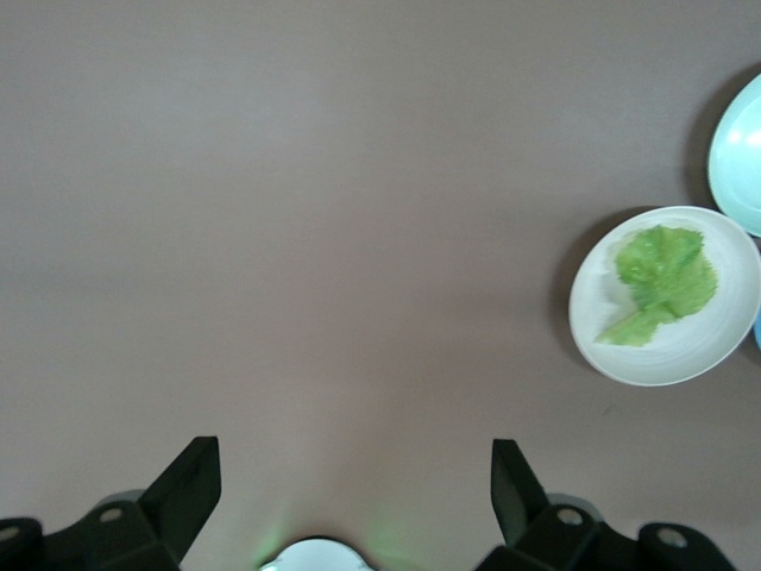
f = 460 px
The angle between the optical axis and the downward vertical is 15°.
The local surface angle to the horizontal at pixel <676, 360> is 18°.
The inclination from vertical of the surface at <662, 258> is 81°.
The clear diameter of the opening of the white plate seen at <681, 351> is 210 millimetres.
